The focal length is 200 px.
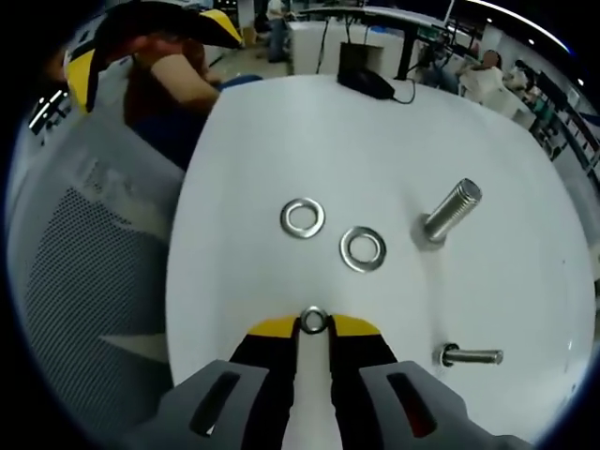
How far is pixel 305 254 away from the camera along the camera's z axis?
0.146 metres

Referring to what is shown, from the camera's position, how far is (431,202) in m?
0.166

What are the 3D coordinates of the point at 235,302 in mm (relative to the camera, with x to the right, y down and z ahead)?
(-51, 53, 130)

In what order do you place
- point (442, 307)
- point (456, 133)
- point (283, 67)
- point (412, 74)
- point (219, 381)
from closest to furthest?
point (219, 381) < point (442, 307) < point (456, 133) < point (412, 74) < point (283, 67)

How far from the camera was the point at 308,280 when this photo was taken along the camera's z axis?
0.137 m

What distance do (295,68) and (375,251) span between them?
2193 millimetres

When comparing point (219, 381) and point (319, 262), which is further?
point (319, 262)

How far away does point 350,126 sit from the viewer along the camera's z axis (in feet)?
0.724

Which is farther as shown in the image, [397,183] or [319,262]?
[397,183]

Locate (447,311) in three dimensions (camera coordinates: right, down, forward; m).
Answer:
(0.111, 0.065, 0.119)

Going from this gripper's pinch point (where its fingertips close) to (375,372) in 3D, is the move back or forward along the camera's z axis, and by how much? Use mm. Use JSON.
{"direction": "back", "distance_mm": 70}

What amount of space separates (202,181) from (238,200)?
0.186 feet

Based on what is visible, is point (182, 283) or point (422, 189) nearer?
point (182, 283)

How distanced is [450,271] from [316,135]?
0.197 meters

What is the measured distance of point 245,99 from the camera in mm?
270

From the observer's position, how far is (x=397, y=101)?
0.868 ft

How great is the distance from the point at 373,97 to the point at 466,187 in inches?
10.27

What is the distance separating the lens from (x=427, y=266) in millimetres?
137

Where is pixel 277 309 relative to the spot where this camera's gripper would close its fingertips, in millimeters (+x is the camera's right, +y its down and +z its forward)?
(-25, -6, 2)

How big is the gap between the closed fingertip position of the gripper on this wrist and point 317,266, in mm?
38

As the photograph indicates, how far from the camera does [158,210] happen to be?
0.559 feet

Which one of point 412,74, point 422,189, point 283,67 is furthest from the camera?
point 283,67

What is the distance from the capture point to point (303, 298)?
0.131 m

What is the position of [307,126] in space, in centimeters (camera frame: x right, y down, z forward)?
(0.1, -12.6, 22.1)

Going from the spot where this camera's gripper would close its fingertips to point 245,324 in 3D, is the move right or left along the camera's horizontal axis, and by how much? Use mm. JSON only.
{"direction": "left", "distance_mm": 47}

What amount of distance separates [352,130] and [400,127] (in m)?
0.075

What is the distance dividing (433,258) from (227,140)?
25.6cm
